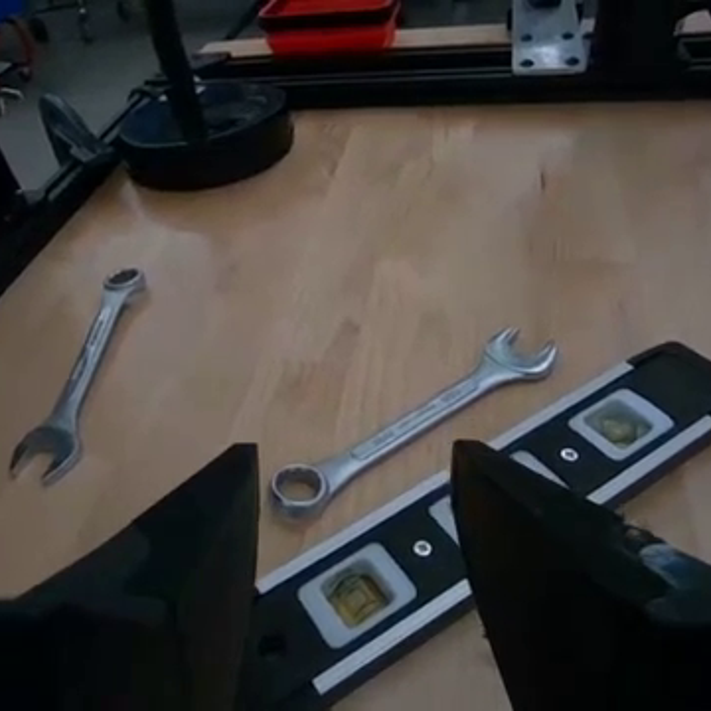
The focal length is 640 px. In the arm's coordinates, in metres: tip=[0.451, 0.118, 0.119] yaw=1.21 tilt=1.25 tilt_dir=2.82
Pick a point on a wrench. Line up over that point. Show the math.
Wrench: at (508, 366)
Going straight down, the gripper lands: below the picture
Offset right in the picture ≈ 0.071 m
Offset up in the picture ≈ 0.143 m
Picture right, in the arm's axes = (cos(yaw), sin(yaw)) = (cos(1.21), sin(1.21)) = (0.353, 0.936)
Picture up, in the arm's axes = (-sin(yaw), cos(yaw)) = (-0.936, 0.353)
Move = offset right × picture right + offset up × picture up = 0.071 × (0.353, 0.936) + 0.143 × (-0.936, 0.353) = (-0.109, 0.117) m
Goal = tip + move = (0.451, 0.118) + (-0.109, 0.117) = (0.342, 0.235) m
Length of the move = √((-0.109)² + 0.117²) = 0.160 m
Lined up before the move (within 0.02 m)? 0.160 ≥ 0.02, so no
